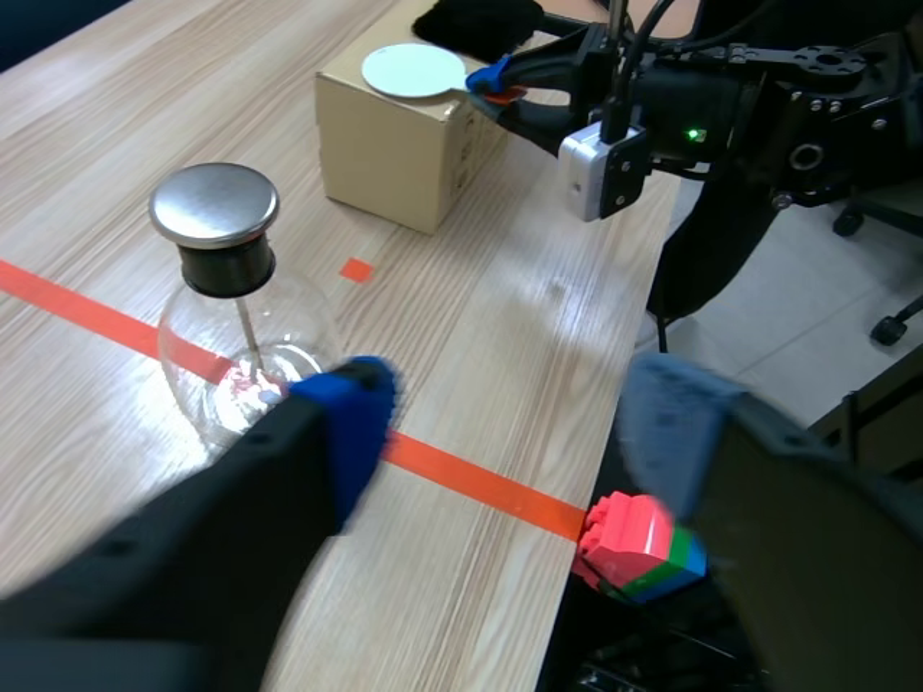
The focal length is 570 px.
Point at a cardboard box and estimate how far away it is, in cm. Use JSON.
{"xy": [398, 157], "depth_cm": 40.0}
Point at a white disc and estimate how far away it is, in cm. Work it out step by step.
Pixel: (405, 71)
Opposite edges: (362, 70), (465, 70)
Size in pixels = 465 - 362 = 103 px
Actual size ~ 7.0 cm
Depth = focal length * actual size / size in pixels = 570 * 7.0 / 103 = 38.7 cm
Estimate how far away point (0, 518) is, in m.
0.295
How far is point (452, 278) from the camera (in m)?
0.423
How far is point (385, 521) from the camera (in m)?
0.317
